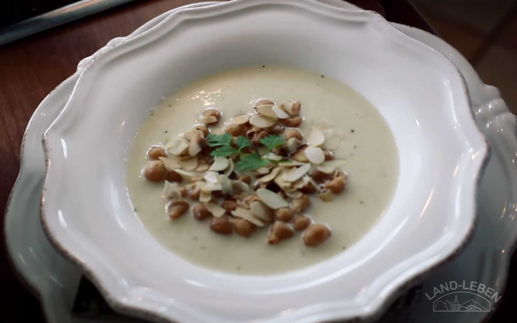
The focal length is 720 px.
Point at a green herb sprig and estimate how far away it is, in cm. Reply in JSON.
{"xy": [241, 144], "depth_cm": 40.9}
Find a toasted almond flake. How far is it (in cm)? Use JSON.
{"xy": [271, 198], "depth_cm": 38.8}
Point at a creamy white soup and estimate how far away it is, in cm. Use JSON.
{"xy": [273, 225], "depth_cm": 38.3}
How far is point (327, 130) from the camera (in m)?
0.427
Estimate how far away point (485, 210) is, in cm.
38.4
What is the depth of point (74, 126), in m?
0.404
